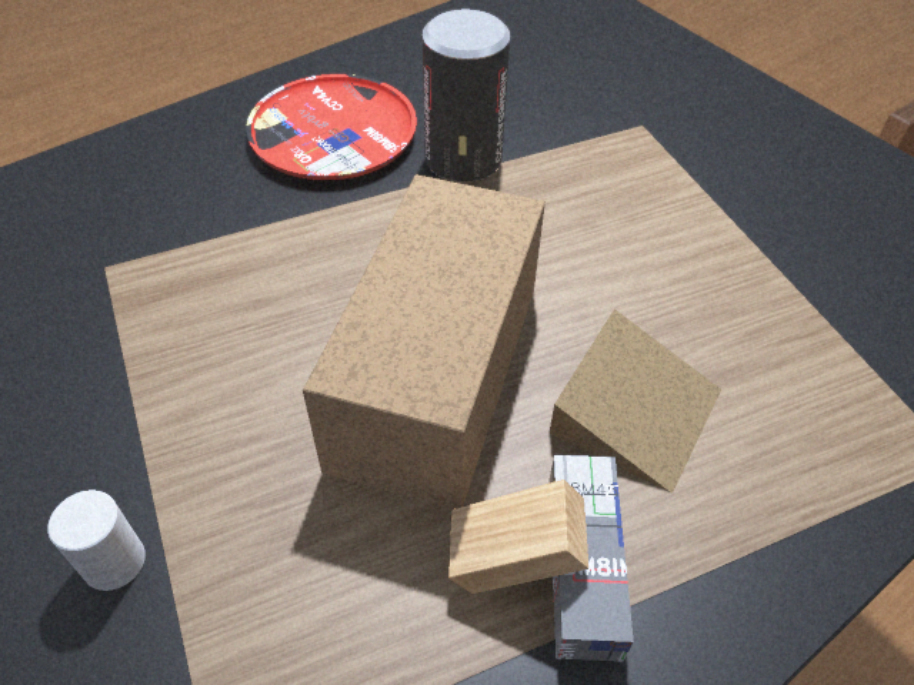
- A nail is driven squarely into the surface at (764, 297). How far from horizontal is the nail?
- 90 degrees
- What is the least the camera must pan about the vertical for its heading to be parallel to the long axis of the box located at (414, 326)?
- 16 degrees
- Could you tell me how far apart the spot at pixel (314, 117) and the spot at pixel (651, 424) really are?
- 42.0 cm
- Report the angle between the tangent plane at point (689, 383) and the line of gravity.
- 69 degrees
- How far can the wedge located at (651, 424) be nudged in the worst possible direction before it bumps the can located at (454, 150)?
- 19.0 cm
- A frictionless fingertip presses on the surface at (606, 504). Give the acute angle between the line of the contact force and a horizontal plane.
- 90 degrees
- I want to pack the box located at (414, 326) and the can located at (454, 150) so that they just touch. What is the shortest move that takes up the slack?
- 9.9 cm
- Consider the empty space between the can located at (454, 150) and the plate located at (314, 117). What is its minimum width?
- 1.4 cm
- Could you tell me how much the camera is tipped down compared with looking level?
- 51 degrees
